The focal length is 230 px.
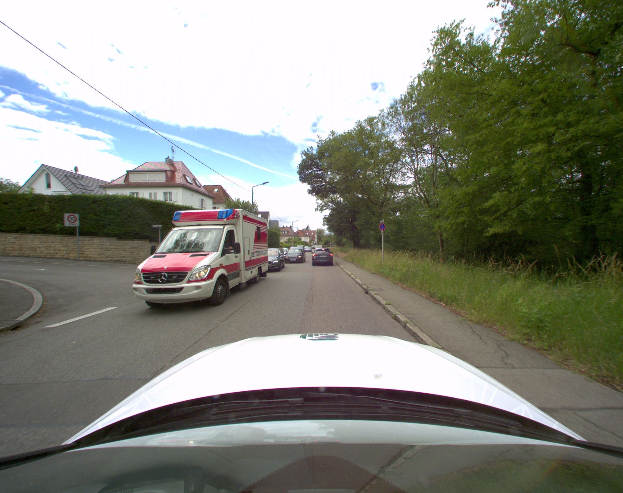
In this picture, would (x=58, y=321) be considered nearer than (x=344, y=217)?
Yes

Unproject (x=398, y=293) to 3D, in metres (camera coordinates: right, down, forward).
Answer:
(2.49, 1.44, 7.05)

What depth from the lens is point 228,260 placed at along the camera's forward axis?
271 inches

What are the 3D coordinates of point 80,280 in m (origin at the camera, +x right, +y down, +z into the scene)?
(-9.98, 1.49, 9.90)

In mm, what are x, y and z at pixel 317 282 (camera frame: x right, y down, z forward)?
(54, 1591, 10108)

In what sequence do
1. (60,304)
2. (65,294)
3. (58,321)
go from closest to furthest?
(58,321)
(60,304)
(65,294)

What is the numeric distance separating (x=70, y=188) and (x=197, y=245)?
4459 centimetres

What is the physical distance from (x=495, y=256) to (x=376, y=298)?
8.01 metres

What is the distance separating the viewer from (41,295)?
7266mm

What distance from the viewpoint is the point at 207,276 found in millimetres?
5702

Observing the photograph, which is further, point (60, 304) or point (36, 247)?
point (36, 247)

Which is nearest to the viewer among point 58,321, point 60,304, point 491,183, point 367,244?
point 58,321

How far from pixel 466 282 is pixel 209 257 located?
21.5 ft

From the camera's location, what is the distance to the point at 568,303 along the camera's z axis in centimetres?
362

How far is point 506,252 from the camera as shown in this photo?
36.2 ft

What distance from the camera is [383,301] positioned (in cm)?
618

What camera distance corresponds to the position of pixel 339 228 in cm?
3428

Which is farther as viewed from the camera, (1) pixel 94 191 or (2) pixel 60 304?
(1) pixel 94 191

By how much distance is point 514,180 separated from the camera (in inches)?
273

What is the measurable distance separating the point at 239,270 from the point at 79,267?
13147mm

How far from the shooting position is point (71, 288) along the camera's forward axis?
27.9ft

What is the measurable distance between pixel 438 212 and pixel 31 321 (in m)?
15.7

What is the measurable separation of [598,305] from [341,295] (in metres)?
5.09
